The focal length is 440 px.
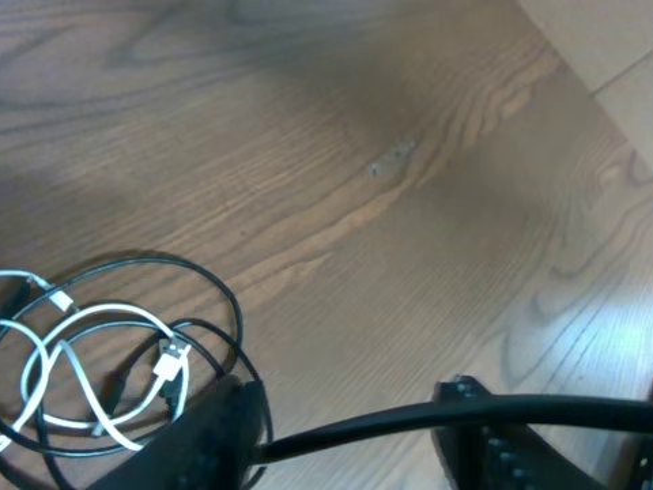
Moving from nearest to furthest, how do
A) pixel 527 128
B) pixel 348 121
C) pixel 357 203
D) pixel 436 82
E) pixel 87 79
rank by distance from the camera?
pixel 87 79
pixel 357 203
pixel 348 121
pixel 436 82
pixel 527 128

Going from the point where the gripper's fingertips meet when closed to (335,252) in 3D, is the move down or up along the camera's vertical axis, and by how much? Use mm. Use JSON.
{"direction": "up", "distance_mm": 27}

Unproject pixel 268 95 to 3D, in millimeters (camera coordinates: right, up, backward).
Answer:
(-57, 148, -442)

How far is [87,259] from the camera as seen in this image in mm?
316

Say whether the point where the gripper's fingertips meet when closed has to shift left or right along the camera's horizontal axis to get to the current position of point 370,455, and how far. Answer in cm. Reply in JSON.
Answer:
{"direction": "right", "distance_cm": 3.1}

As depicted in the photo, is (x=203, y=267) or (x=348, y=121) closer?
(x=203, y=267)

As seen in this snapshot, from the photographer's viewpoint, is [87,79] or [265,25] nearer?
[87,79]

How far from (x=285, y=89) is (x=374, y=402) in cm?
31.4

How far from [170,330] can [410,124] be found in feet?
1.155

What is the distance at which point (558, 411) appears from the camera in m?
0.070

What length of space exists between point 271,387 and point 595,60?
769mm

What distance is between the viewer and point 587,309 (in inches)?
20.95

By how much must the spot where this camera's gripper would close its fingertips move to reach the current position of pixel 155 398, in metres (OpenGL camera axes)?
(-0.118, -0.069, -0.205)

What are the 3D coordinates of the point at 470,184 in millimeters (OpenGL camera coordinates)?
(173, 73, -524)

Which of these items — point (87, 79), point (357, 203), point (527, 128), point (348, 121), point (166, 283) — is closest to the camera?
point (166, 283)

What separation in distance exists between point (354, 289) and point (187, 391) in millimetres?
163

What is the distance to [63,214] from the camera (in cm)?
32.1

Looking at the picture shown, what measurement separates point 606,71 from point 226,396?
2.885 ft

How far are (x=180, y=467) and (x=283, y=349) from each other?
0.294 meters

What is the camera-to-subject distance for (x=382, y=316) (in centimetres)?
40.1

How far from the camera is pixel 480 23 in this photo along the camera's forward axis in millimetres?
682

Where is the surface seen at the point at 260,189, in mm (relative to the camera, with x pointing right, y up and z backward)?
(-58, 49, -397)

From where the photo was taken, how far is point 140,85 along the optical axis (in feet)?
1.266

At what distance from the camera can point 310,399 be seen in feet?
1.132

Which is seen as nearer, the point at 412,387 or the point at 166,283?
the point at 166,283

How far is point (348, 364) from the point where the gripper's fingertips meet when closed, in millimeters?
283

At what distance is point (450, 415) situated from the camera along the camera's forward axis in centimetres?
7.9
